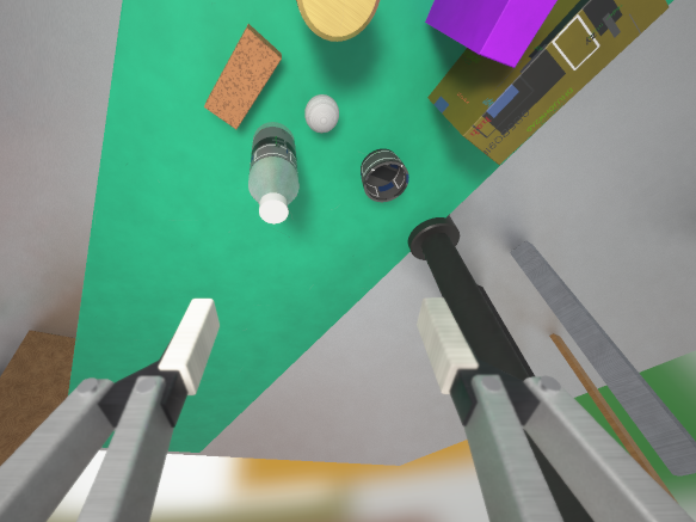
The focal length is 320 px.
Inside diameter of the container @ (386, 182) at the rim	6 centimetres
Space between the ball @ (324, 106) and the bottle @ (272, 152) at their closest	3 centimetres
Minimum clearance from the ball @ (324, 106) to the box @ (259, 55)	5 centimetres
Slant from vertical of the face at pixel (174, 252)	90°
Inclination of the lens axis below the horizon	44°
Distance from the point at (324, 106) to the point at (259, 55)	9 centimetres
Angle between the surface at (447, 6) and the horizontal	90°
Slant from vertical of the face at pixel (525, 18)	90°
